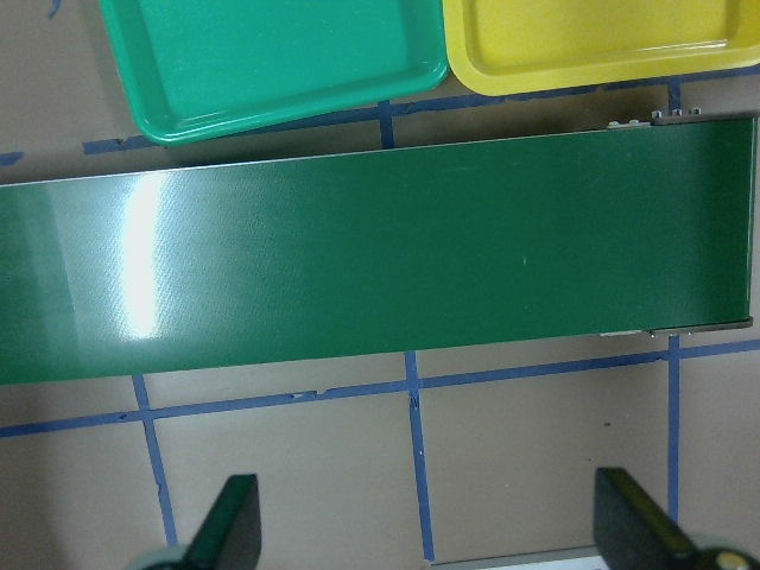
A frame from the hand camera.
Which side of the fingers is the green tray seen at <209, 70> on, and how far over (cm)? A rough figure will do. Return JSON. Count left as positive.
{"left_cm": 15}

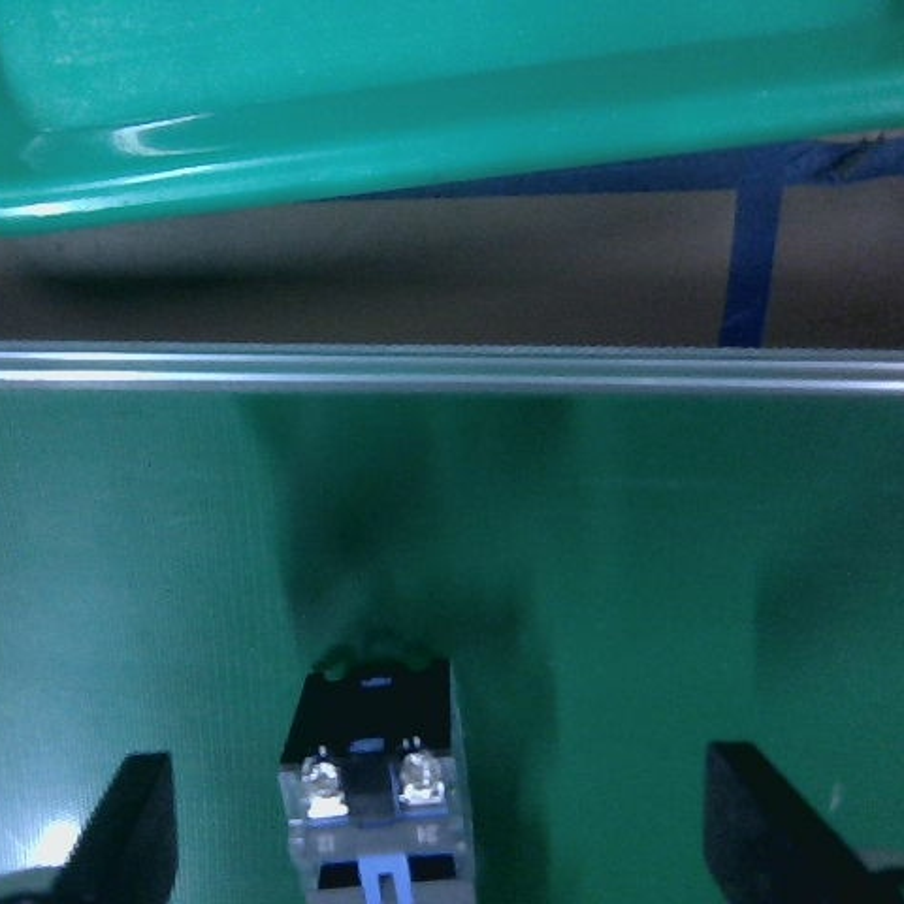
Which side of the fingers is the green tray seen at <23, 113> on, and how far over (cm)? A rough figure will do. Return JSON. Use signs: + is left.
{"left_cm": 9}

